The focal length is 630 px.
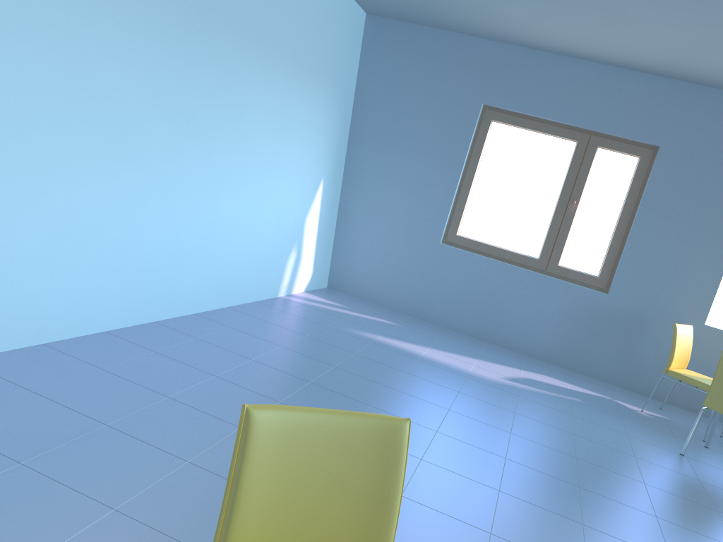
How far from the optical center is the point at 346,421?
3.86ft

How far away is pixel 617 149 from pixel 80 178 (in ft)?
13.7

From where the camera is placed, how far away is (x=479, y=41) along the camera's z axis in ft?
17.6

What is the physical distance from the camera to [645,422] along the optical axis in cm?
440

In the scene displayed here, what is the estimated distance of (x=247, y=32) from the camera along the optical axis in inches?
147

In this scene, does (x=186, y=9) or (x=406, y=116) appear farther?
(x=406, y=116)

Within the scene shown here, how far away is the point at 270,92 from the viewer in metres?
4.14

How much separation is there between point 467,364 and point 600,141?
2.22 m

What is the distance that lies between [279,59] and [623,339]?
3523 mm

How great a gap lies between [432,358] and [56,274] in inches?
102

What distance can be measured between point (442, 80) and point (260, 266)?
237 cm

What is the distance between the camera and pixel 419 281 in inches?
223

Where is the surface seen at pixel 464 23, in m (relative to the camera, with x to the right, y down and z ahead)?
(0.84, -2.01, 5.07)

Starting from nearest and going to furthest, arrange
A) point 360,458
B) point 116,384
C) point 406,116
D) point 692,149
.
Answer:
point 360,458 → point 116,384 → point 692,149 → point 406,116

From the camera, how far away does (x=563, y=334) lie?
534cm

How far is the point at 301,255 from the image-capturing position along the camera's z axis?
5186mm

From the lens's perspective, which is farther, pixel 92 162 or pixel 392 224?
pixel 392 224

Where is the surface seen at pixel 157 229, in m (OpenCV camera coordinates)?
(-1.09, -0.22, 3.34)

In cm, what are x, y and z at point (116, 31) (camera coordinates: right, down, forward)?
(-105, -103, 269)

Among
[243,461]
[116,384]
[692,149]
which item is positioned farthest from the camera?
[692,149]

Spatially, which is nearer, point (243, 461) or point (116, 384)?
point (243, 461)

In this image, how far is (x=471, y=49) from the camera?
5.40 metres

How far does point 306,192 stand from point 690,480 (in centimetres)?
329
